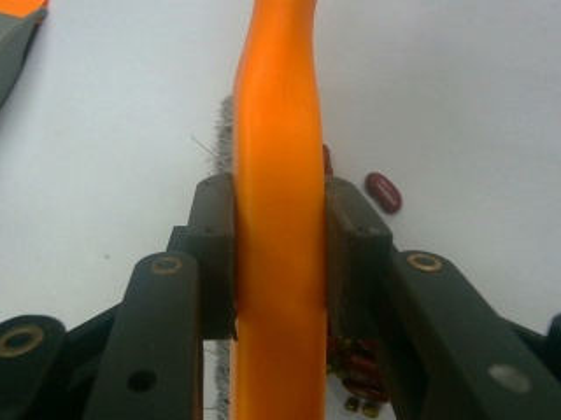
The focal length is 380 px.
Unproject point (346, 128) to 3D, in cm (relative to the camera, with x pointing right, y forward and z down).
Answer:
(2.4, 14.6, -3.1)

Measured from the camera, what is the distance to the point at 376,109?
0.472 feet

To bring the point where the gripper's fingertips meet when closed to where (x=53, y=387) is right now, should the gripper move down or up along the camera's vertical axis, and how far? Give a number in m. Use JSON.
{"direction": "down", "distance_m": 0.019}

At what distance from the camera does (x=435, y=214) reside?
13.5 cm

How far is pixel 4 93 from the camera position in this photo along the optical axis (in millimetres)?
198

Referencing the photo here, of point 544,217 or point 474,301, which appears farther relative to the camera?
point 544,217

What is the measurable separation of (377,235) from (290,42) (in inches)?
1.78

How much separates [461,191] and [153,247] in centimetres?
12.4

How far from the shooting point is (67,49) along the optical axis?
0.634 feet

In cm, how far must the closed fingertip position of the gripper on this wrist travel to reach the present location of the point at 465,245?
6.5

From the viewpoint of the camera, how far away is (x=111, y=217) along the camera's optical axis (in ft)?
0.575

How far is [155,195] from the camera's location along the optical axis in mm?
169

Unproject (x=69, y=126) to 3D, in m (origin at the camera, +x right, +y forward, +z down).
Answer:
(-0.110, 0.188, -0.043)

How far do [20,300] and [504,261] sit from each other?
0.219m

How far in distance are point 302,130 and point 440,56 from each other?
8.3 centimetres

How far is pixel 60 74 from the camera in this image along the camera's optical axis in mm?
193

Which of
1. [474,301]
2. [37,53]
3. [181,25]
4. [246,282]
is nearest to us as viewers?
[474,301]

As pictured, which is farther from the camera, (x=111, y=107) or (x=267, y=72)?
(x=111, y=107)

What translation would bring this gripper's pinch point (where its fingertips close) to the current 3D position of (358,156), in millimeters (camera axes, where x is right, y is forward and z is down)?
(30, 31, -26)

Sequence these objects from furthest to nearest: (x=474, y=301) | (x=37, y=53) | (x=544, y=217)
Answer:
(x=37, y=53), (x=544, y=217), (x=474, y=301)

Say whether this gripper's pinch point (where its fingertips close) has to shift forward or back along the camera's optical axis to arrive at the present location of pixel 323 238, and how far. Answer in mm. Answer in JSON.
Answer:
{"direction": "back", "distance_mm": 24}

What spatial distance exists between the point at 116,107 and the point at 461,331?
0.176 meters

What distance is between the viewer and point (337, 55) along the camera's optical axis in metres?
0.150

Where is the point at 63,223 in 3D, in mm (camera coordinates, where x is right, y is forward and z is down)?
(-110, 184, 7)

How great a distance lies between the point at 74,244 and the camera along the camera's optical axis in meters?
0.180

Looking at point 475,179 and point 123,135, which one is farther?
point 123,135

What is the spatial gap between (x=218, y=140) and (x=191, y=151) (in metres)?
0.013
